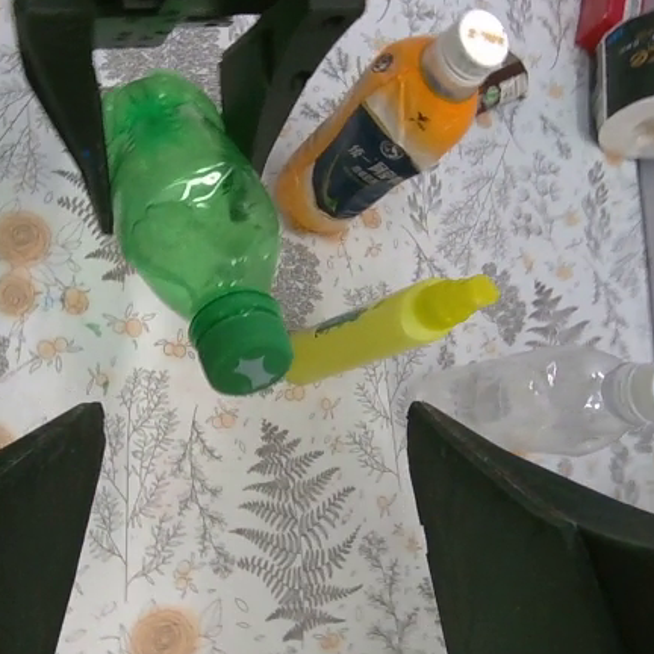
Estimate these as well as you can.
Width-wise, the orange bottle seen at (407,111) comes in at 2.5 in.
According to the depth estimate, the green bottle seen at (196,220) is 8.0 in from the camera.
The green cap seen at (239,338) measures 1.1 in across.
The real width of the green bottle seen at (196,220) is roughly 2.1 in.
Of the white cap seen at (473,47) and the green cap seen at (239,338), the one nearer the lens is the green cap.
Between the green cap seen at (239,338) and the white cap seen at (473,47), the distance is 7.8 in.
